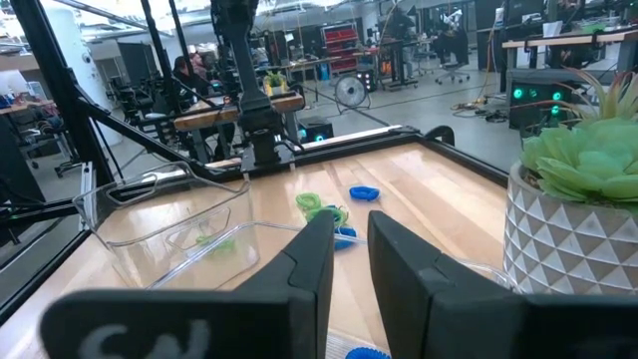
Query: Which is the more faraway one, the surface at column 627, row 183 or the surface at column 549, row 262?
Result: surface at column 549, row 262
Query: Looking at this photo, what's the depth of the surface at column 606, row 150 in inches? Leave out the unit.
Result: 8.7
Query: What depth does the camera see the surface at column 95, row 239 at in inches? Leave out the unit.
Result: 23.1
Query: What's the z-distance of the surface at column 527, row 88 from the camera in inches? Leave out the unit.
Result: 116.8
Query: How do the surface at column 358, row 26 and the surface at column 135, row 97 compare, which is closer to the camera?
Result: surface at column 135, row 97
